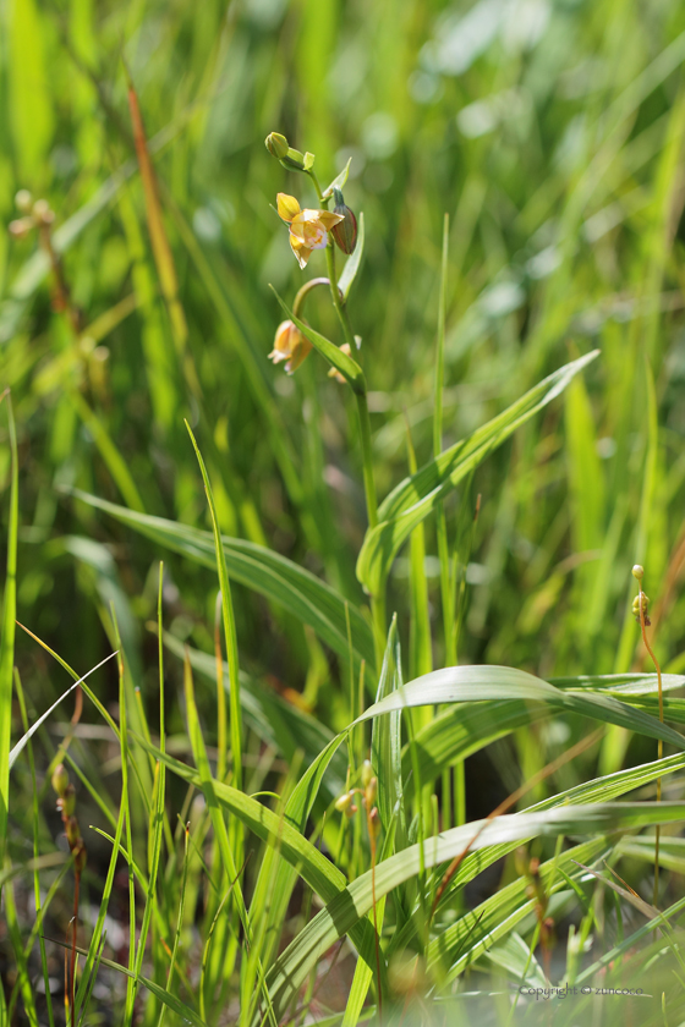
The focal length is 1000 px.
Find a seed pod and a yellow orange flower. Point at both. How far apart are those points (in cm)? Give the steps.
Seed pod: at (344, 225), depth ≈ 28.1 cm
Yellow orange flower: at (306, 226), depth ≈ 27.7 cm
Difference across the image ≈ 1.1 cm
Depth difference = 28.1 - 27.7 = 0.4 cm
Distance = √(difference across the image² + depth difference²) = √(1.1² + 0.4²) = 1.2 cm
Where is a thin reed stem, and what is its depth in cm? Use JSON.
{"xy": [659, 742], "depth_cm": 30.0}
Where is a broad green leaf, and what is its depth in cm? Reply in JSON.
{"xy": [258, 577], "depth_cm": 33.3}
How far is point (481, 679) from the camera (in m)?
0.256
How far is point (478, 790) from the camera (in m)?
0.444
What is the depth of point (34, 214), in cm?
43.6
